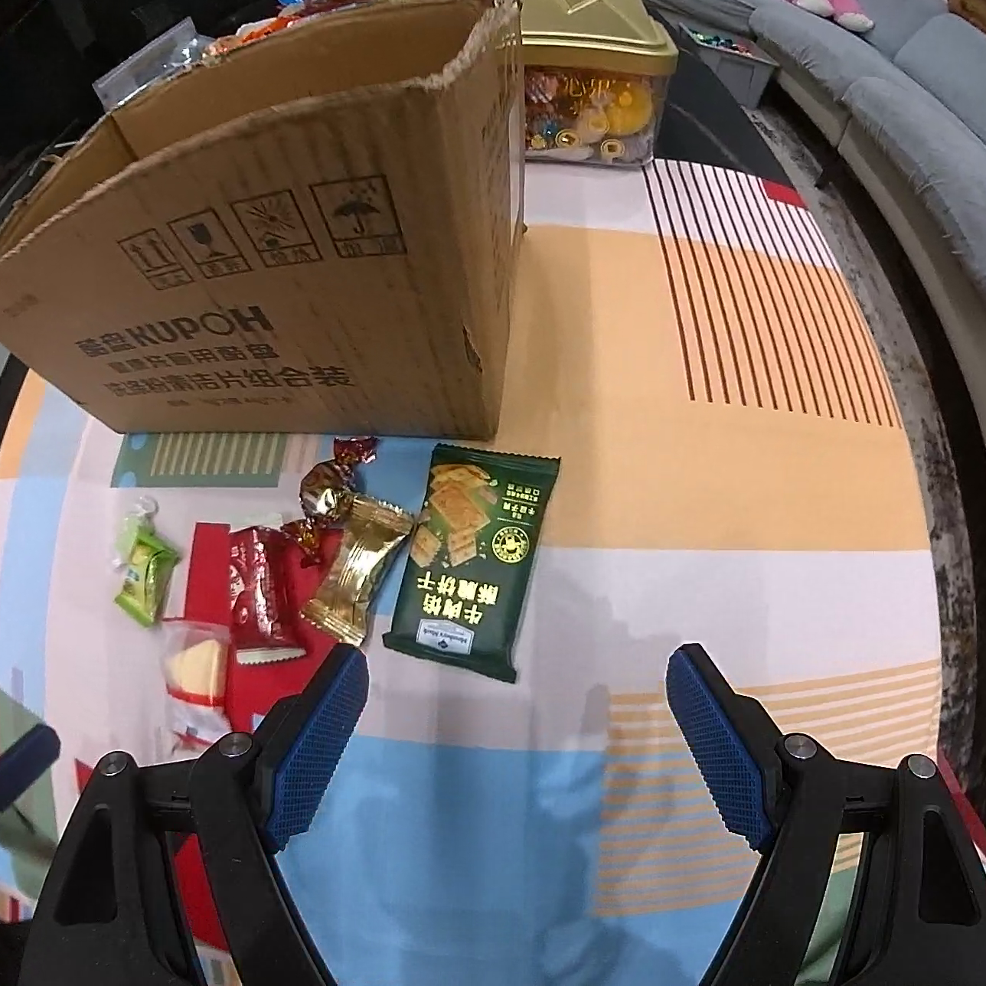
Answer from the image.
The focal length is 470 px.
real length of the green cracker packet at pixel (482,510)	8.8 centimeters
width of the green cracker packet at pixel (482,510) in scene	4.7 centimeters
which farther the green cracker packet at pixel (482,510) vs the cardboard box at pixel (282,241)	the green cracker packet
